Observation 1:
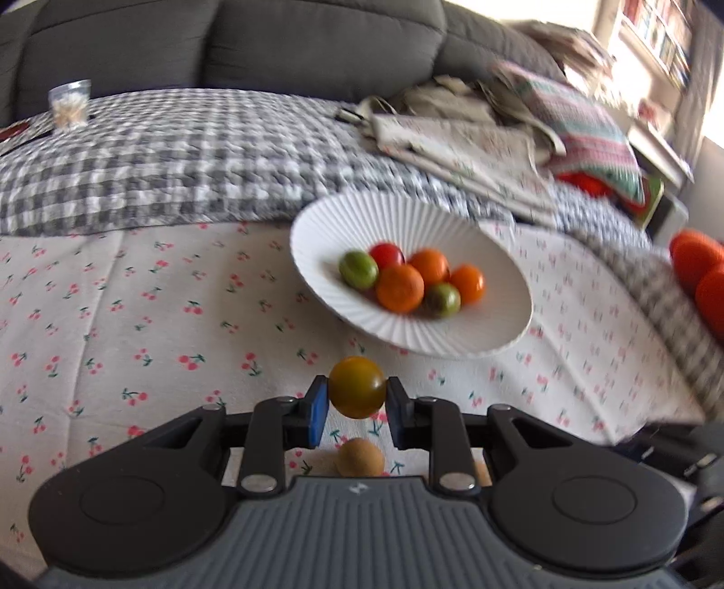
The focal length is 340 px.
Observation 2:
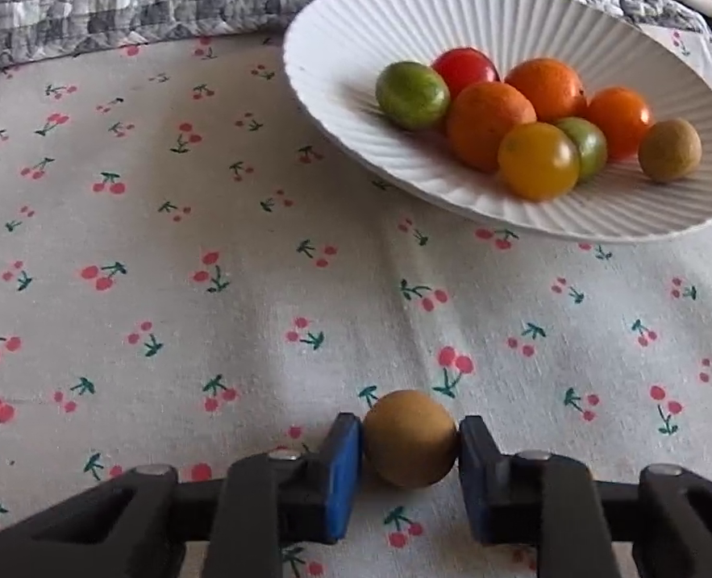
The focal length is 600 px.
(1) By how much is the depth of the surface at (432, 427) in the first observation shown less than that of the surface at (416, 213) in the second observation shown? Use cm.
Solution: 14.9 cm
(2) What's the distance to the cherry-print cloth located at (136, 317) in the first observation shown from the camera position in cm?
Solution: 21.5 cm
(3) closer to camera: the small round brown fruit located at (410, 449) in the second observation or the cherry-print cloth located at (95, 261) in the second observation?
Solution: the small round brown fruit
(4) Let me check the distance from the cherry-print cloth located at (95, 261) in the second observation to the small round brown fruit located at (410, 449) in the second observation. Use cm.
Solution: 13.9 cm
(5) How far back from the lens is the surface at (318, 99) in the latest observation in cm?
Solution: 22.1 cm
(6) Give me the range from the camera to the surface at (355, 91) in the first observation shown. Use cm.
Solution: 68.5 cm
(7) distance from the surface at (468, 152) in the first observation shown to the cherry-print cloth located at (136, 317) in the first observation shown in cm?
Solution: 54.4 cm
